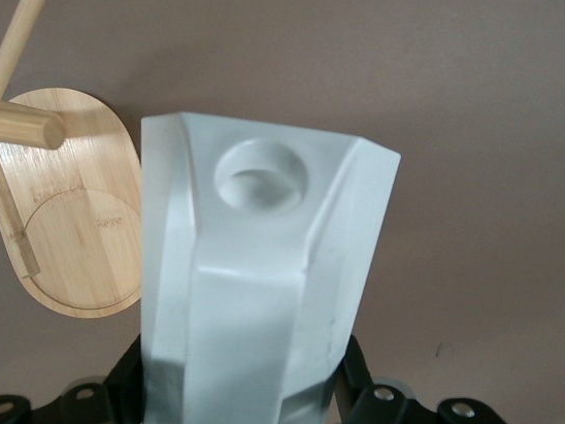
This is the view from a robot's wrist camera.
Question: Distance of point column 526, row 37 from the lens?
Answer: 46.0 cm

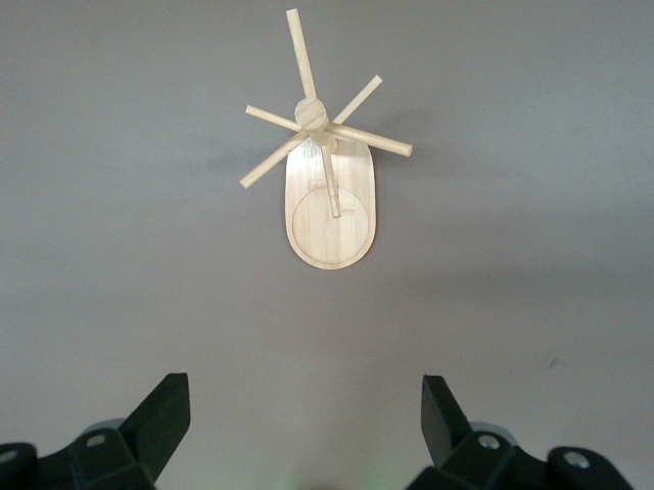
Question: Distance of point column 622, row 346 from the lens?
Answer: 63.1 cm

